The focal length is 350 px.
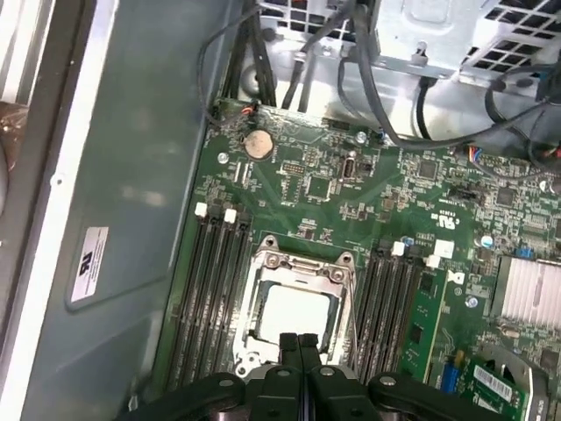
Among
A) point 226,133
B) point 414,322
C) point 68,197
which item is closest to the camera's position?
point 68,197

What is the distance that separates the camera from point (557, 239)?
245 millimetres

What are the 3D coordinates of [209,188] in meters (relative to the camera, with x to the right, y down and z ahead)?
(-0.050, -0.019, 0.253)

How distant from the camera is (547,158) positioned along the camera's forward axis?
244mm

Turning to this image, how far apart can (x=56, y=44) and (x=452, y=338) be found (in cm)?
27.4

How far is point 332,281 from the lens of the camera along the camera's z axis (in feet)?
0.794

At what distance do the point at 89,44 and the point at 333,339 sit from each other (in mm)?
219

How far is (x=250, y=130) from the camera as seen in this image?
248 mm

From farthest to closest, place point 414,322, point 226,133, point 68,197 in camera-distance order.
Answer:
point 226,133
point 414,322
point 68,197

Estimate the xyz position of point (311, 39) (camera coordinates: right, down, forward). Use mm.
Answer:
(25, -130, 258)

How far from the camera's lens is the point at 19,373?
101mm

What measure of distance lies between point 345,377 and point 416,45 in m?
0.155

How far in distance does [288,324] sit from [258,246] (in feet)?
0.188

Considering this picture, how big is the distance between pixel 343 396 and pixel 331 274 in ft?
0.484

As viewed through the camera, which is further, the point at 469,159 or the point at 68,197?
the point at 469,159

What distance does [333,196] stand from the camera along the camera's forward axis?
0.820 feet

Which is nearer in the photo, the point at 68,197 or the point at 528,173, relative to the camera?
the point at 68,197

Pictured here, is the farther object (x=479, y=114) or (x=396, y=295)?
(x=479, y=114)

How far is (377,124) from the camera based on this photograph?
0.859 feet

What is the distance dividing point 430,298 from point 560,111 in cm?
16.4

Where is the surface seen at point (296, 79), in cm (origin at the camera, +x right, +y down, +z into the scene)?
(1.4, -10.4, 26.9)

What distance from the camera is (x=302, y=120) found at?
25.3 centimetres

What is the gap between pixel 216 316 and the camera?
0.247 metres
